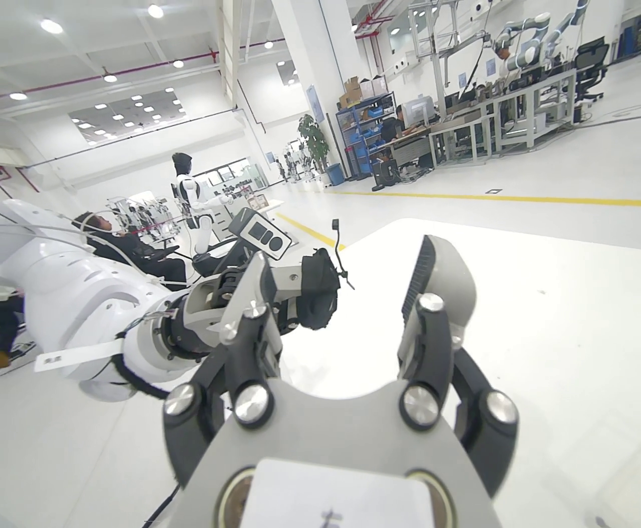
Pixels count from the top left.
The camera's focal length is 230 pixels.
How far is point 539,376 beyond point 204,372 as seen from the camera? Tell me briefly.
Point 539,376 is 19.5 cm farther back.
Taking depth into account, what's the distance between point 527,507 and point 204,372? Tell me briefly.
I'd say 29.8 cm.
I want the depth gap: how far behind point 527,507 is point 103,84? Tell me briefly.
488.6 cm more distance.
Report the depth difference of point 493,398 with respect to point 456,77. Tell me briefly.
Estimated -391.8 cm.
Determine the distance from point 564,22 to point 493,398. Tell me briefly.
Somewhere around 477.5 cm.
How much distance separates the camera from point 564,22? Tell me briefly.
I'd estimate 274.0 cm.
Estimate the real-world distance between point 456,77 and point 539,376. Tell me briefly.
Roughly 523.5 cm in a straight line.
